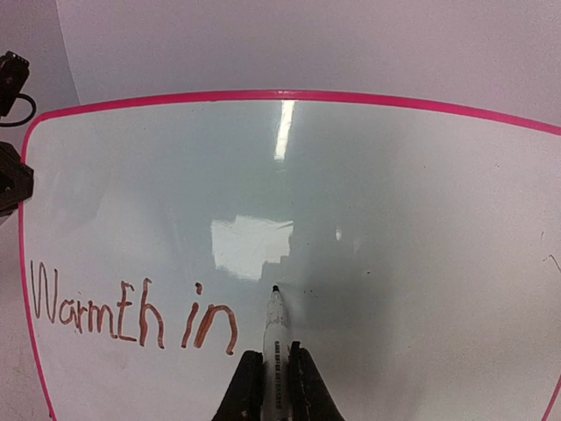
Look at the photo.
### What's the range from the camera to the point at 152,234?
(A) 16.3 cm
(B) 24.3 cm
A

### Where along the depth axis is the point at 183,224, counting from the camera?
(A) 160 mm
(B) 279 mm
A

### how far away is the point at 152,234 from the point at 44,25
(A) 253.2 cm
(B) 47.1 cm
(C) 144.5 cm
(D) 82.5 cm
D

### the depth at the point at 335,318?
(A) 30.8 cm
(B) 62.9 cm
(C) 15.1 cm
C

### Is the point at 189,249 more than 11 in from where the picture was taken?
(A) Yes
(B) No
B

